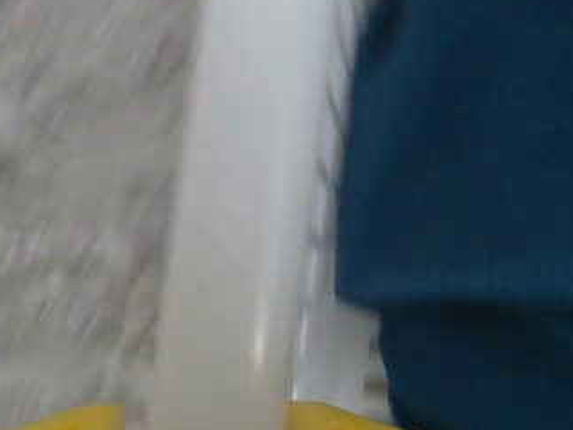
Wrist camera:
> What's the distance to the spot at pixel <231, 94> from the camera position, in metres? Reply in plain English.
Along the camera's viewing axis, the spot at pixel <231, 94> is 0.077 metres out.
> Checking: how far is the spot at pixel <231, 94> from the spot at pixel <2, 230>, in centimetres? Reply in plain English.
The segment joining the spot at pixel <231, 94> and the spot at pixel <2, 230> has a length of 11.1 centimetres.
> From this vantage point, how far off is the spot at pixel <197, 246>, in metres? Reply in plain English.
The spot at pixel <197, 246> has a depth from the camera of 0.077 metres.
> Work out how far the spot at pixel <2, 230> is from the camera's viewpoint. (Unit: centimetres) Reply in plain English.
The camera sees the spot at pixel <2, 230> at a depth of 16.6 centimetres.
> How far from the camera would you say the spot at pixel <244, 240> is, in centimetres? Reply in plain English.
The distance from the camera to the spot at pixel <244, 240> is 7.8 centimetres.
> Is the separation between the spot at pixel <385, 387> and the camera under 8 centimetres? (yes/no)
no
